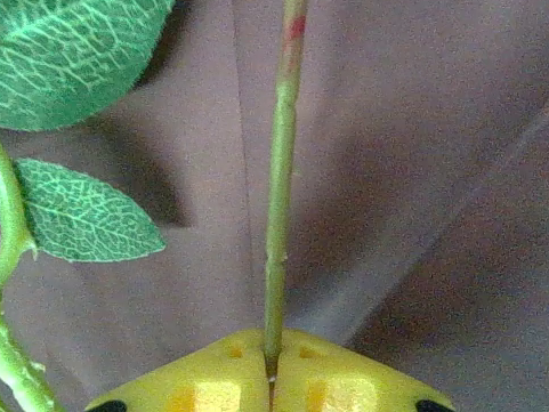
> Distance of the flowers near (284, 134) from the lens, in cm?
8.0 centimetres
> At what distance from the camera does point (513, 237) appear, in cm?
8.5 centimetres
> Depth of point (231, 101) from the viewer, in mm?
88 millimetres
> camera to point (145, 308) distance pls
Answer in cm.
11.4 centimetres
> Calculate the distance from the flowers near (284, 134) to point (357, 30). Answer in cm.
2.2 centimetres
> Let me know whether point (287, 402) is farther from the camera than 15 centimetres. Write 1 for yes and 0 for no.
0
